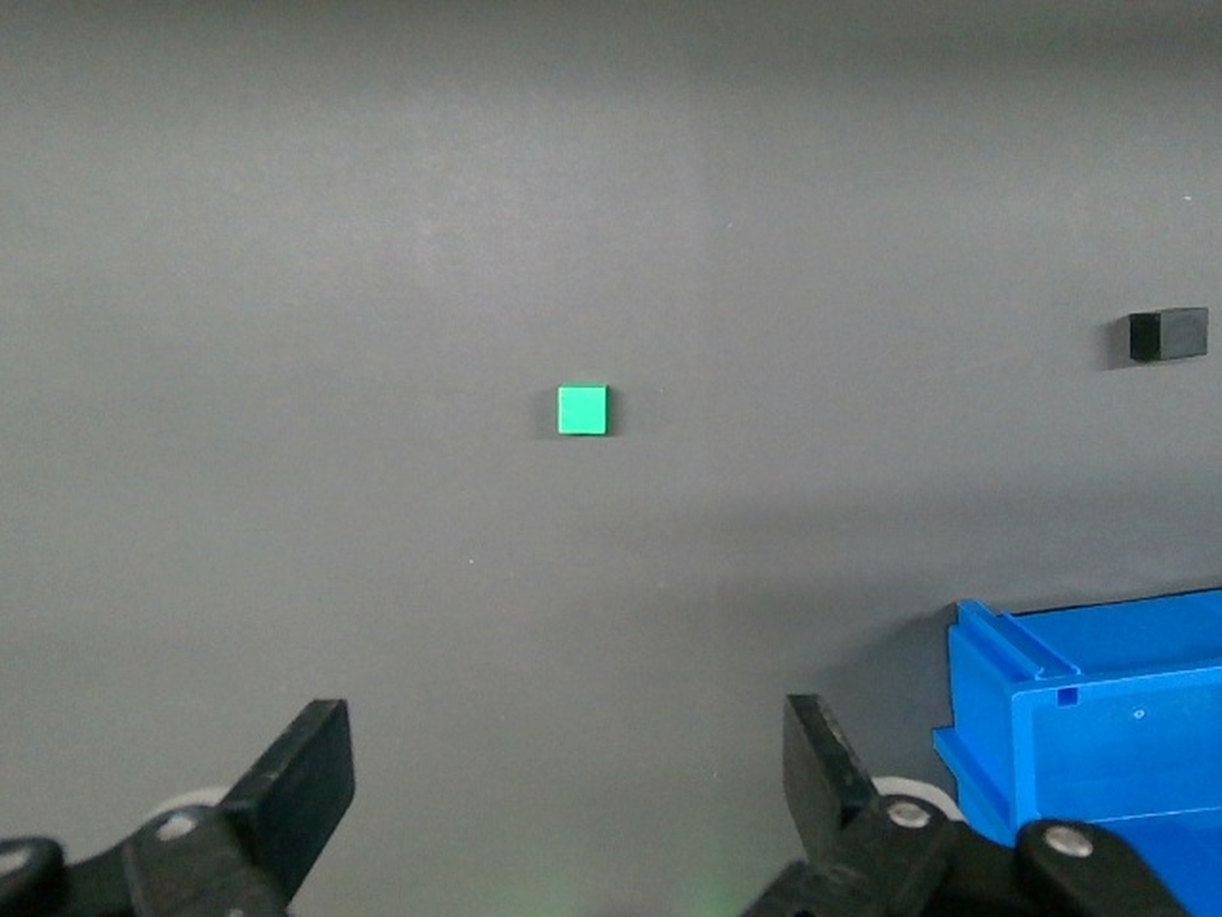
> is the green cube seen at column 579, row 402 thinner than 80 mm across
yep
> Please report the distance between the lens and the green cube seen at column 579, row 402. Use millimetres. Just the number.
564
